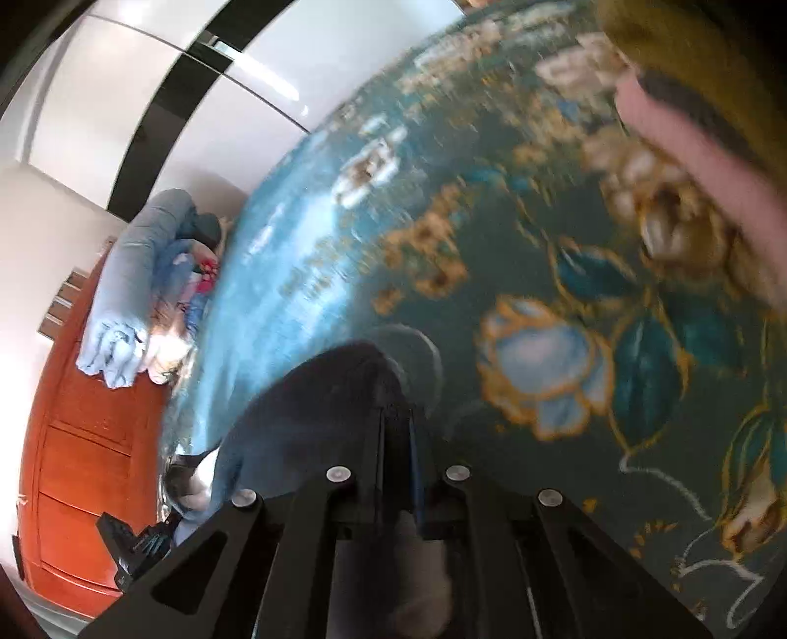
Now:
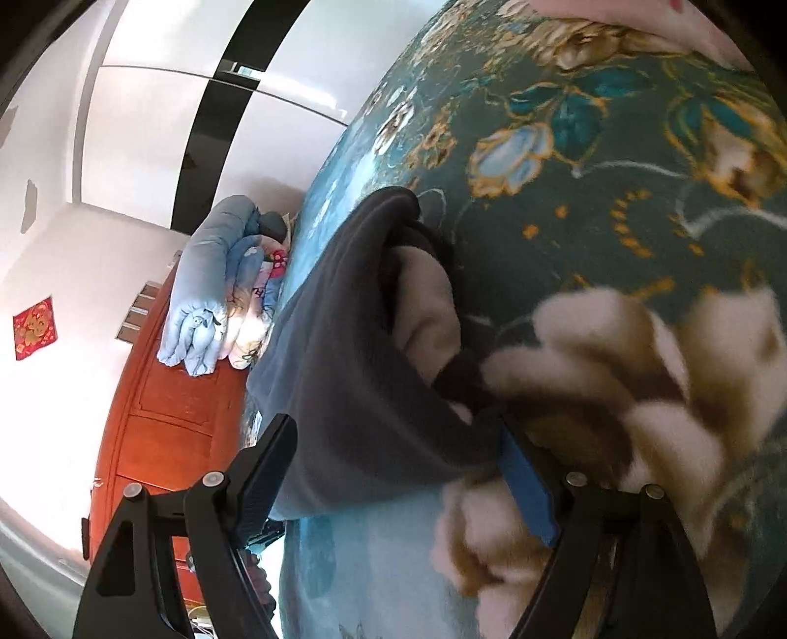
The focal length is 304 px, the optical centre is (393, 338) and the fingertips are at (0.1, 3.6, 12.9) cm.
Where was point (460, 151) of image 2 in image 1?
[469, 294]
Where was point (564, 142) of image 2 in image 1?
[625, 404]
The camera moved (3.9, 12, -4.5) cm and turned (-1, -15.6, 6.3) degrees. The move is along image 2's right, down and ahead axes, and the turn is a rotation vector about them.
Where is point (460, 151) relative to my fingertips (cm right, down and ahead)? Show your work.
Same point in image 1: (469, 294)
Lens distortion: too large to triangulate
Depth ≈ 21.9 cm
Right of the camera ≈ 5.7 cm
Down from the camera ≈ -16.0 cm
Offset = (right, down, depth) - fingertips = (5.7, -16.0, 21.9) - (0.1, 3.6, 12.9) = (5.6, -19.6, 9.0) cm
Between the fingers? no
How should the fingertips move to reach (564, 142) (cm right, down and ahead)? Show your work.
Same point in image 1: (625, 404)
Lens distortion: too large to triangulate
Depth ≈ 11.7 cm
Right of the camera ≈ 9.1 cm
Down from the camera ≈ -10.4 cm
Offset = (right, down, depth) - fingertips = (9.1, -10.4, 11.7) - (0.1, 3.6, 12.9) = (9.0, -14.0, -1.2) cm
Between the fingers? no
